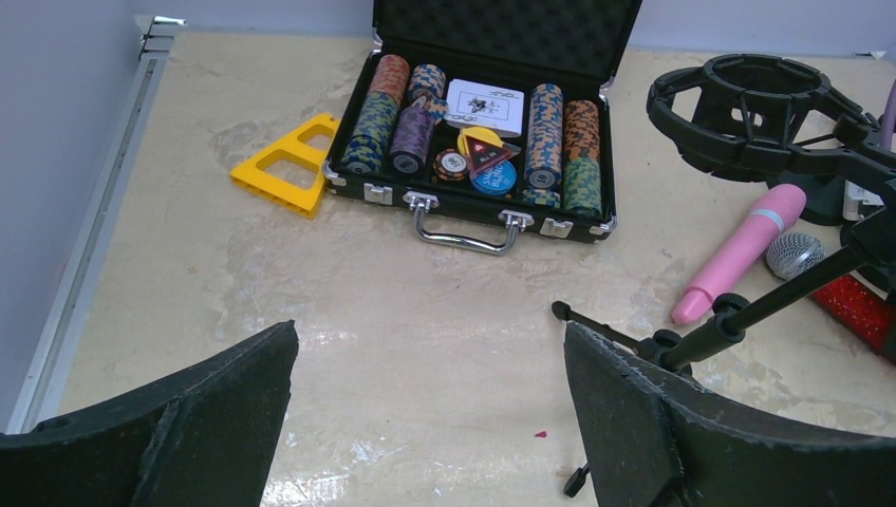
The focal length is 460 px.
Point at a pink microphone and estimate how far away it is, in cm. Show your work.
Location: (776, 210)
Opposite edges: (725, 243), (749, 267)
Apparent span = √((749 − 725)² + (267 − 243)²) = 34 px
Real span ≈ 3.3 cm
Distance from the camera = focal length × real span / apparent span = 460 × 3.3 / 34 = 44.6 cm
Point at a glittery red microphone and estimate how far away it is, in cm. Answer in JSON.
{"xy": [847, 300], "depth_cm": 45.8}
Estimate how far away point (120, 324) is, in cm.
38.3
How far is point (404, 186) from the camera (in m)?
0.45
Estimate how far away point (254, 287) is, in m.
0.41
